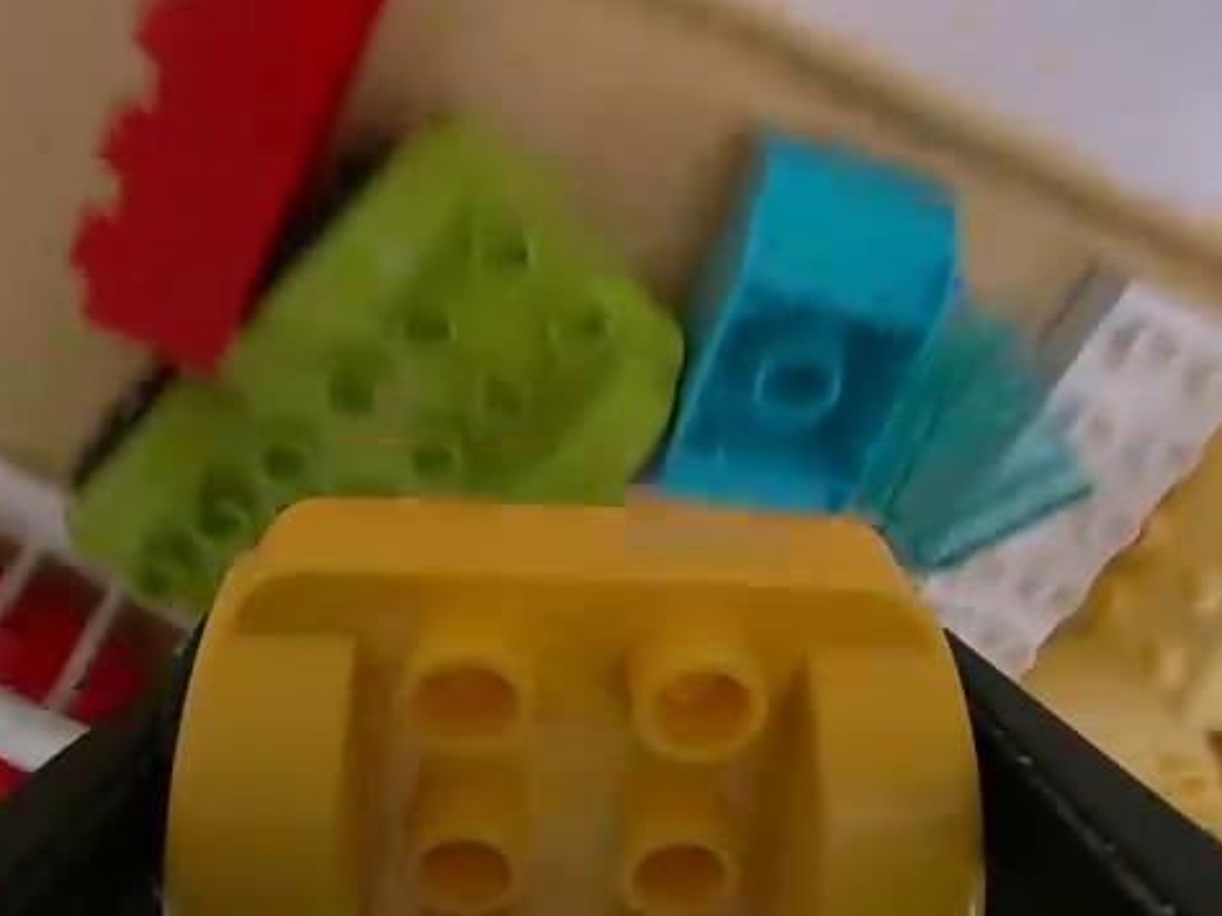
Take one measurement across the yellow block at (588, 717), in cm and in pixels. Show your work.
Real size ≈ 5.3 cm
Endpoints: (183, 717), (966, 717)
Size in the image = 966 - 183 = 783 px
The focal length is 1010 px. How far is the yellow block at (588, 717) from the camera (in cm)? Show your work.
Distance from the camera = focal length × real size / size in the image = 1010 × 5.3 / 783 = 6.8 cm
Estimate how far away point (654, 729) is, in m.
0.07
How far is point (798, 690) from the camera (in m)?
0.07
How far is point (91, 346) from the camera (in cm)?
16.7
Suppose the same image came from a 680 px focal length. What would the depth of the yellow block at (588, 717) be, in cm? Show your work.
Distance from the camera = focal length × real size / size in the image = 680 × 5.3 / 783 = 4.6 cm
